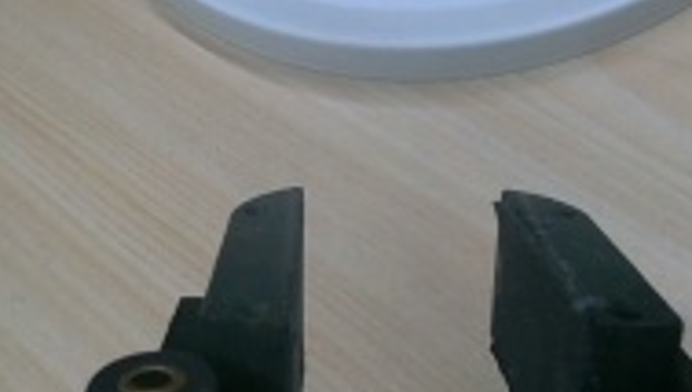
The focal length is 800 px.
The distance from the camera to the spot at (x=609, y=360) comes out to 2.9 in.
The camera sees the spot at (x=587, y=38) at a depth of 7.3 in.
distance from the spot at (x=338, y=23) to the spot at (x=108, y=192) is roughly 2.7 in
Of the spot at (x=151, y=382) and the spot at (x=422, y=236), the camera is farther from the spot at (x=422, y=236).
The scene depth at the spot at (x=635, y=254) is 6.6 in.
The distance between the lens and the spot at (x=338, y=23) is 7.5 in.
